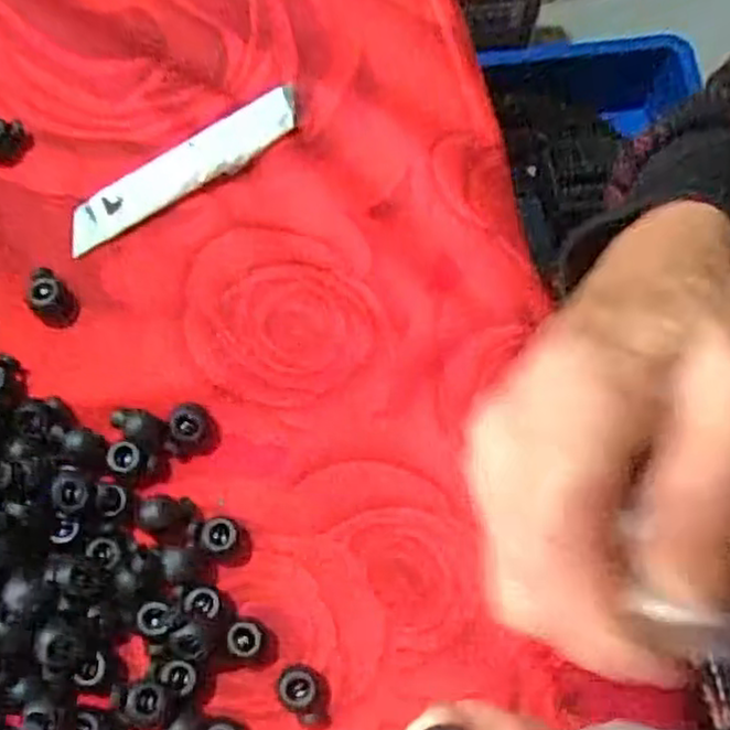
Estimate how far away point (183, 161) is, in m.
0.31
